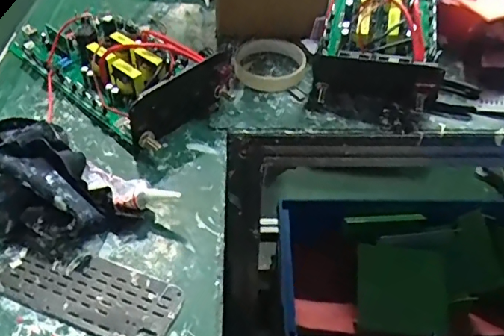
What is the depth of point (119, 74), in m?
0.53
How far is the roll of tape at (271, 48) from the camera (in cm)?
59.0
